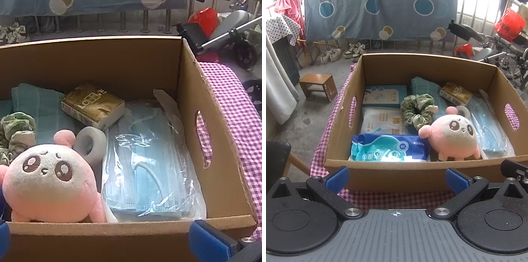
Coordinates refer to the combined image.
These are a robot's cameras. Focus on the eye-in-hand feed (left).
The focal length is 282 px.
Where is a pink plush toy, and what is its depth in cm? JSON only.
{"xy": [51, 184], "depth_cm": 24.9}
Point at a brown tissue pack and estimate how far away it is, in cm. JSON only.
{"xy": [92, 106], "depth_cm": 34.8}
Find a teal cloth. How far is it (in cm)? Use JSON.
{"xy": [42, 109], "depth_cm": 36.9}
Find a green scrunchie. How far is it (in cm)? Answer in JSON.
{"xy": [10, 134], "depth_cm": 32.0}
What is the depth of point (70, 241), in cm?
17.6
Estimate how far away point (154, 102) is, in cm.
39.3
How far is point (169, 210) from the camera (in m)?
0.280
